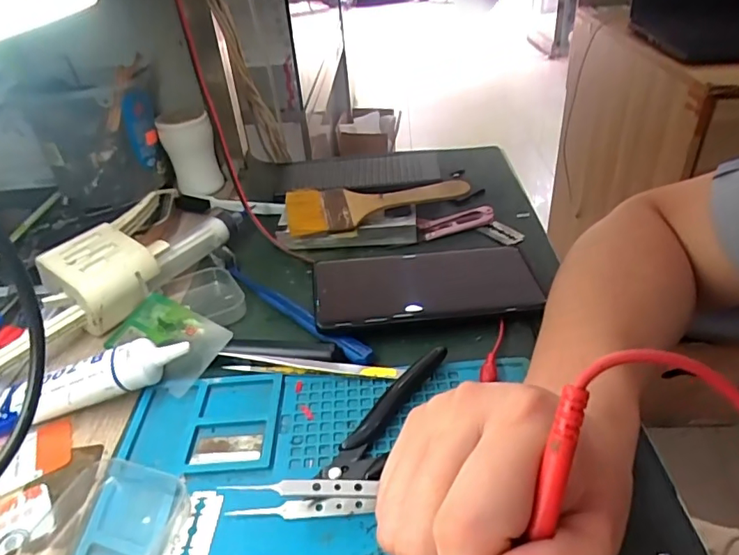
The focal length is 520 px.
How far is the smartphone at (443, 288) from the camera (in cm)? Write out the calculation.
Edge pixels: (314, 297), (536, 279)
Real span across the line of sight ≈ 16.4 cm
Span in pixels = √((536 - 314)² + (297 - 279)²) = 223 px
Distance from the camera = focal length · real span / span in pixels = 520 · 16.4 / 223 = 38.2 cm
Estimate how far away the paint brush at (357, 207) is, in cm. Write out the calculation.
Edge pixels: (284, 203), (470, 192)
Real span across the line of sight ≈ 16.5 cm
Span in pixels = √((470 - 284)² + (203 - 192)²) = 186 px
Distance from the camera = focal length · real span / span in pixels = 520 · 16.5 / 186 = 46.1 cm
